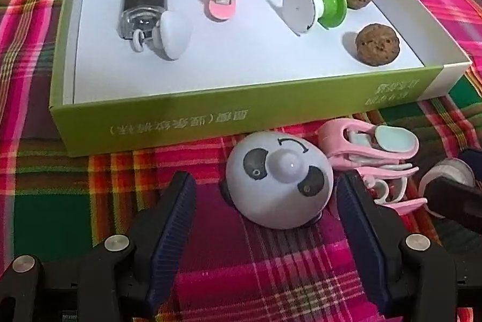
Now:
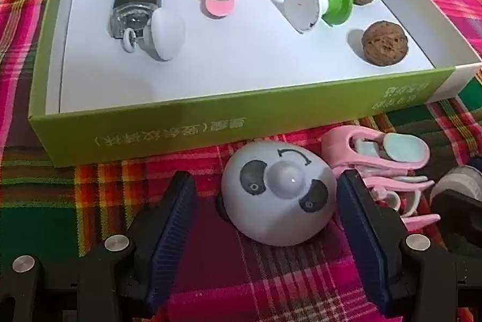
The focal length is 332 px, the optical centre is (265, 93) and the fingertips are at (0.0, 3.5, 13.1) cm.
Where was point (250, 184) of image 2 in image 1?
[252, 169]
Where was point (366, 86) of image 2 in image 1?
[359, 82]
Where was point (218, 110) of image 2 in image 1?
[223, 102]
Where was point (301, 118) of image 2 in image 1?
[299, 111]
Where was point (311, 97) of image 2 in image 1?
[308, 91]
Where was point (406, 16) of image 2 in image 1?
[398, 19]
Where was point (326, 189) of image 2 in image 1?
[323, 175]
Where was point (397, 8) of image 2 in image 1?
[390, 12]
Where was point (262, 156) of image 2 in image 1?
[264, 145]
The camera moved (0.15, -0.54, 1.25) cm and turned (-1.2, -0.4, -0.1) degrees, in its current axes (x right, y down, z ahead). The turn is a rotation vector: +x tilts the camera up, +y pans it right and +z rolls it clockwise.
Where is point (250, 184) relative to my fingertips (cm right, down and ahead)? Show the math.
In image 1: (252, 169)
Lens distortion: small
With the camera's turn undone = (252, 169) rotated by (1.2, 0.4, 0.1) degrees = (254, 162)
Shift in y = 162 - 184 = -22 px
Pixels from centre = 162 - 93 = 69 px
Depth = (focal length * move down - pixels from centre * move ahead) / shift = (332 * (-0.54) - 69 * 1.25) / (-22) = (-179.28 - 86.25) / (-22) = -265.53 / (-22) = 12.1 cm
Right of the camera = (x - centre x) * depth / focal length = (250 - 265) * 12.1 / 332 = -0.5 cm
Down from the camera = (y - centre y) * depth / focal length = (184 - 93) * 12.1 / 332 = 3.3 cm
Offset = (right, down, depth) - fingertips = (-0.5, 3.3, 12.1) - (0.0, 3.5, 13.1) = (-0.5, -0.2, -1.0) cm
Would the fingertips close on that exact spot? yes
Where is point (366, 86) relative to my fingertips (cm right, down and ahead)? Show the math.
In image 1: (359, 82)
Lens distortion: small
With the camera's turn undone = (359, 82) rotated by (1.2, 0.4, 0.1) degrees = (362, 75)
Shift in y = 75 - 86 = -11 px
Pixels from centre = 75 - 93 = -18 px
Depth = (focal length * move down - pixels from centre * move ahead) / shift = (332 * (-0.54) - (-18) * 1.25) / (-11) = (-179.28 - (-22.5)) / (-11) = -156.78 / (-11) = 14.3 cm
Right of the camera = (x - centre x) * depth / focal length = (366 - 265) * 14.3 / 332 = 4.4 cm
Down from the camera = (y - centre y) * depth / focal length = (86 - 93) * 14.3 / 332 = -0.3 cm
Offset = (right, down, depth) - fingertips = (4.4, -0.3, 14.3) - (0.0, 3.5, 13.1) = (4.4, -3.8, 1.2) cm
Would the fingertips close on that exact spot? no
